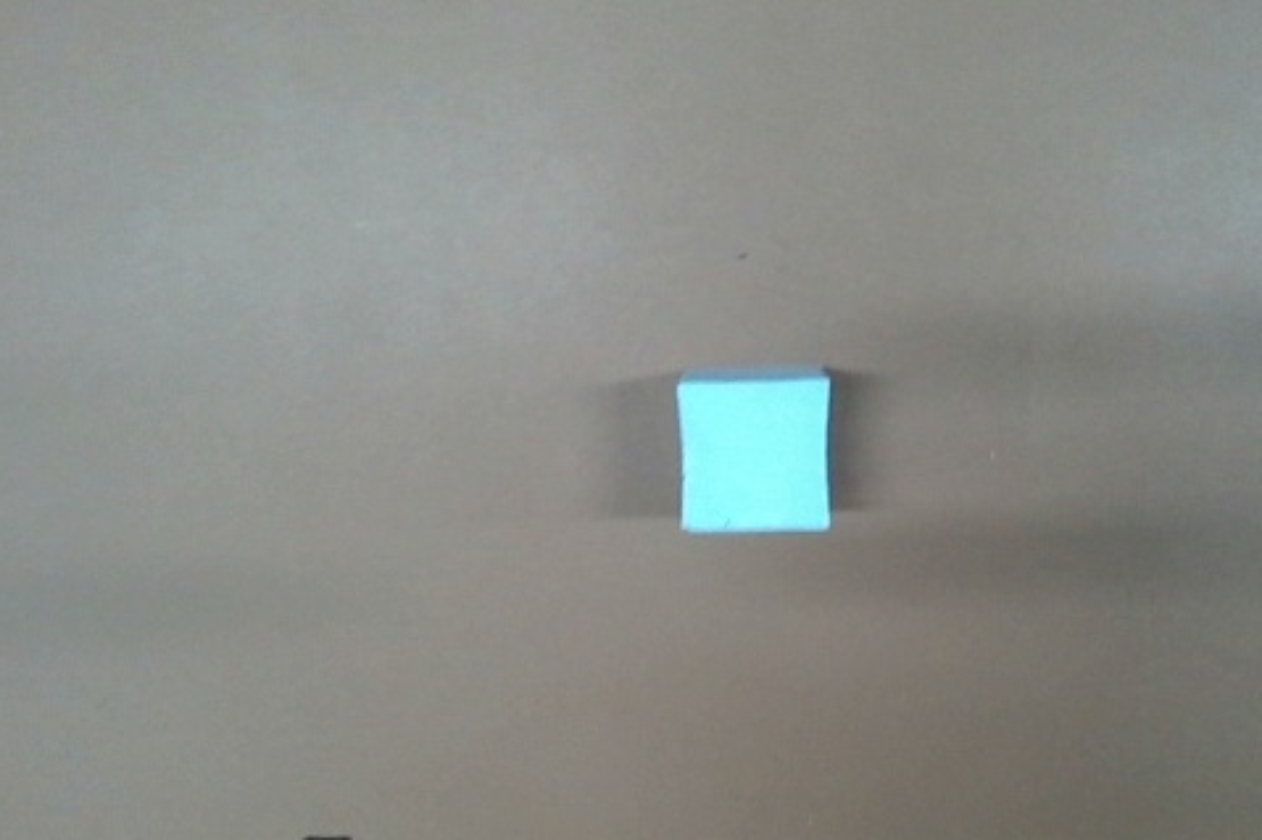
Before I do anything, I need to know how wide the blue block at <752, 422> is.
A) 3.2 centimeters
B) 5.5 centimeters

B)

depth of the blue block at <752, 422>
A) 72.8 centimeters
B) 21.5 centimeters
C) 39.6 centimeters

C)

